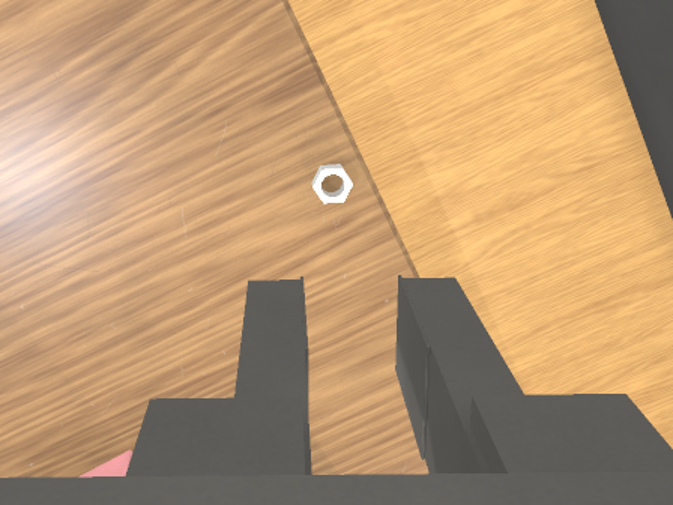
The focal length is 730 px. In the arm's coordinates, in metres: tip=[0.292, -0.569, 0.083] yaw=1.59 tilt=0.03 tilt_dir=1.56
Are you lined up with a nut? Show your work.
Nut: at (337, 194)
Spot straight below the gripper: (310, 181)
Gap right in the picture ~ 0.010 m
Gap up in the picture ~ -0.004 m
Picture right, in the arm's axes = (cos(yaw), sin(yaw)) = (cos(1.59), sin(1.59)) = (-0.019, 1.000)
Picture up, in the arm's axes = (-sin(yaw), cos(yaw)) = (-1.000, -0.019)
Move = gap right * picture right + gap up * picture up = 0.010 * (-0.019, 1.000) + (-0.004) * (-1.000, -0.019) = (0.004, 0.010) m
New position = tip + move = (0.292, -0.569) + (0.004, 0.010) = (0.296, -0.559) m
Length of the move = sqrt(0.004**2 + 0.010**2) = 0.011 m
Lined up (within 0.02 m)? 0.011 < 0.02, so yes
